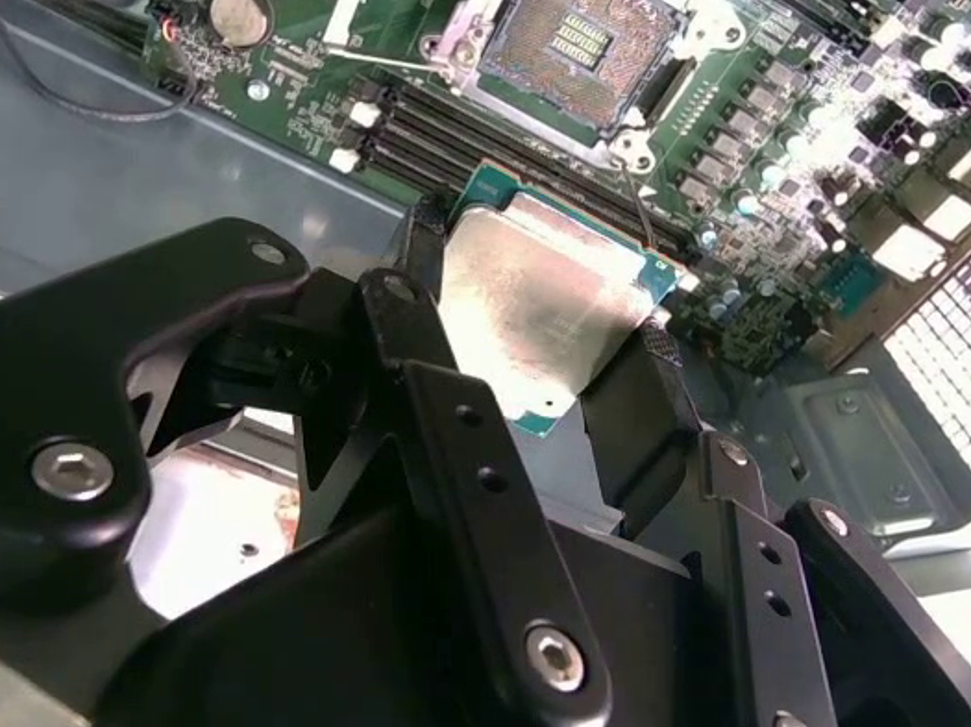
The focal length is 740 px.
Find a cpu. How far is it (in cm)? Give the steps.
Position in the image: (528, 278)
Edge pixels: (442, 256), (613, 355)
Apparent size = √((613 - 442)² + (355 - 256)²) = 198 px
Real size ≈ 4.1 cm
Depth = focal length × real size / apparent size = 740 × 4.1 / 198 = 15.3 cm
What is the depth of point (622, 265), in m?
0.151
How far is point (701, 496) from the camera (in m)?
0.110
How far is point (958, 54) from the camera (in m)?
0.263
